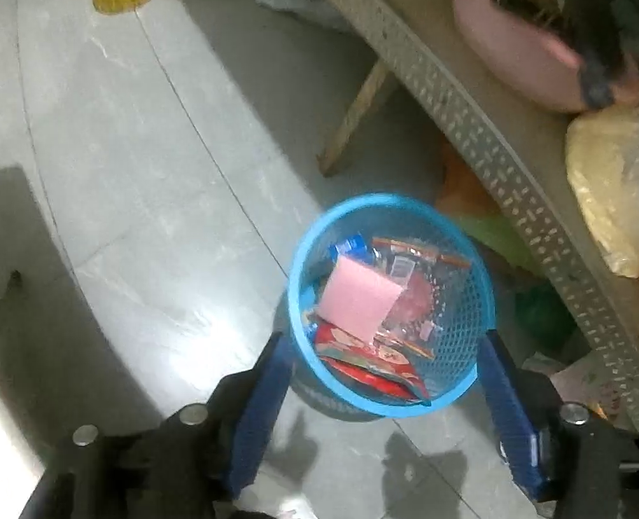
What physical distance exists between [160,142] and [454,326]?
0.560m

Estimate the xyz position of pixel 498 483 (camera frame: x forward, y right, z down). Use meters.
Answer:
(0.588, 0.312, 0.426)

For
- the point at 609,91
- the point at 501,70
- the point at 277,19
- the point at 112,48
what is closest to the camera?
the point at 609,91

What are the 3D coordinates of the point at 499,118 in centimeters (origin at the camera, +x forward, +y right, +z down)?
(33.5, 17.2, -13.9)

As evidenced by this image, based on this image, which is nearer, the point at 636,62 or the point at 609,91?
the point at 609,91

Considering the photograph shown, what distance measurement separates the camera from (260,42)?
753 mm

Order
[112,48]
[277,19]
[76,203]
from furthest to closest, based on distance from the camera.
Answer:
[277,19] → [112,48] → [76,203]

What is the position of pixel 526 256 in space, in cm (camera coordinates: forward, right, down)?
(54.9, 32.1, -0.3)

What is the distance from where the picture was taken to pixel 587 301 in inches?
12.91

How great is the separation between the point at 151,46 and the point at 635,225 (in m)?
0.879

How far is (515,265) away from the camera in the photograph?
567 millimetres

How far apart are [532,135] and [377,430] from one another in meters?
0.482

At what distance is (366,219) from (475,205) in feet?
0.689

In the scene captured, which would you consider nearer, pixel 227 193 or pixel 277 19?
pixel 227 193

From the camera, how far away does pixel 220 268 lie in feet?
1.950

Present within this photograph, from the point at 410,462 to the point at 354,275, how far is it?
0.352 meters

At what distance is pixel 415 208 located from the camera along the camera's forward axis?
0.457m

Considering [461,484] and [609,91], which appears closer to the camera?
[609,91]

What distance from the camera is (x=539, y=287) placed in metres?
0.642

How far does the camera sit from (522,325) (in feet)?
2.296

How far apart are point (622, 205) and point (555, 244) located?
0.081 m

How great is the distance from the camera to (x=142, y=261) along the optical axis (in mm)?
565

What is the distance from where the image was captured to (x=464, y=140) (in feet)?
1.199
